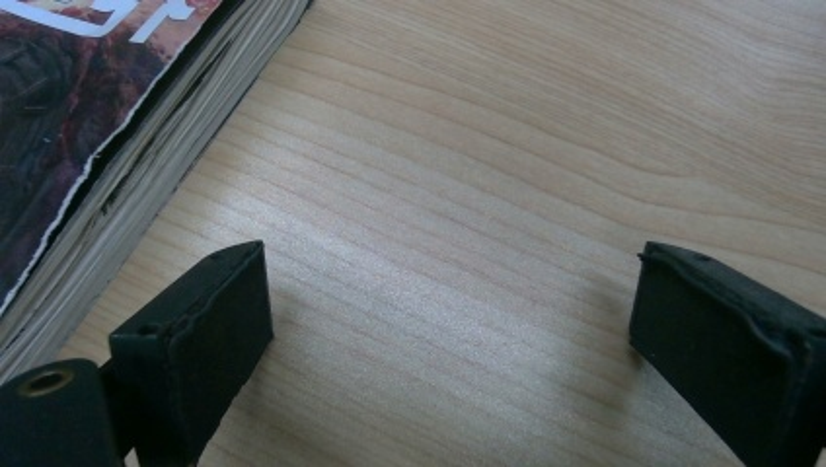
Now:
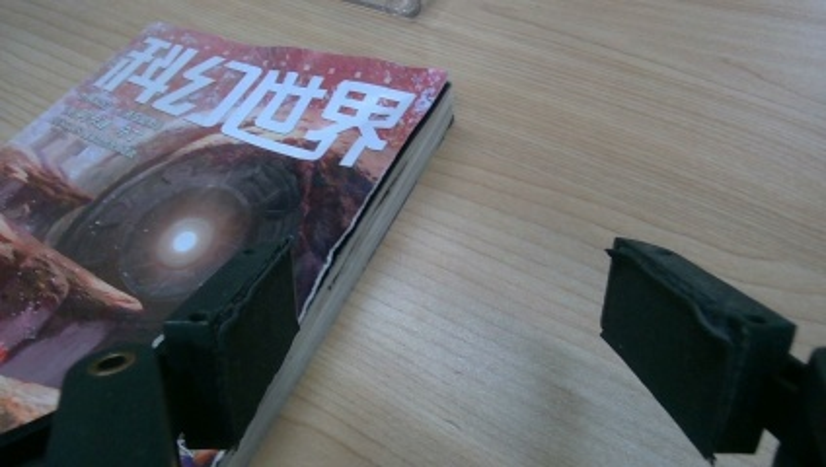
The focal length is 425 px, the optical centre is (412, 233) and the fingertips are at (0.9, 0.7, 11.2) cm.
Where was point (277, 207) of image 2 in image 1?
[39, 101]
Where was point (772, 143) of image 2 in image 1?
[691, 39]
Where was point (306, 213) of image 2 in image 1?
[73, 107]
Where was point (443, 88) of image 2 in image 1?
out of view
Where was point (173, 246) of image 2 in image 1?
out of view
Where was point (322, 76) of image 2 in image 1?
out of view
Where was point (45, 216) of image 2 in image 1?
out of view
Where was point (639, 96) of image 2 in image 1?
out of view
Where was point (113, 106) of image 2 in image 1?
out of view
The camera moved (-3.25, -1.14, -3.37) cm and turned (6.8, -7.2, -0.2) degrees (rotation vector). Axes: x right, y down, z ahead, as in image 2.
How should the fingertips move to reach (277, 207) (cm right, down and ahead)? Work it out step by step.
Match in image 1: (39, 101)
Lens distortion: small
With the camera's turn undone = (39, 101) rotated by (-6.8, 7.2, 0.2) degrees = (133, 163)
Parallax in x = 133 - 277 = -144 px
Pixels from centre = 133 - 412 = -279 px
Depth = (focal length * move right - pixels from centre * move ahead) / parallax = (425 * (-3.25) - (-279) * (-3.37)) / (-144) = (-1381.25 - 940.23) / (-144) = -2321.48 / (-144) = 16.1 cm
Right of the camera = (x - centre x) * depth / focal length = (277 - 412) * 16.1 / 425 = -5.1 cm
Down from the camera = (y - centre y) * depth / focal length = (207 - 233) * 16.1 / 425 = -1.0 cm
From the fingertips = (right, down, depth) - fingertips = (-5.1, -1.0, 16.1) - (0.9, 0.7, 11.2) = (-6.0, -1.7, 4.9) cm
Between the fingers? no
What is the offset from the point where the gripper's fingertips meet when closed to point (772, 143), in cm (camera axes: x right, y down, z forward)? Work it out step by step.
Match in image 1: (691, 39)
Lens distortion: small
With the camera's turn undone = (691, 39) rotated by (-6.8, 7.2, 0.2) degrees = (759, 83)
Parallax in y = 83 - 143 = -60 px
Pixels from centre = 83 - 233 = -150 px
Depth = (focal length * move down - pixels from centre * move ahead) / parallax = (425 * (-1.14) - (-150) * (-3.37)) / (-60) = (-484.5 - 505.5) / (-60) = -990 / (-60) = 16.5 cm
Right of the camera = (x - centre x) * depth / focal length = (772 - 412) * 16.5 / 425 = 14.0 cm
Down from the camera = (y - centre y) * depth / focal length = (143 - 233) * 16.5 / 425 = -3.5 cm
From the fingertips = (right, down, depth) - fingertips = (14.0, -3.5, 16.5) - (0.9, 0.7, 11.2) = (13.1, -4.2, 5.3) cm
Between the fingers? no
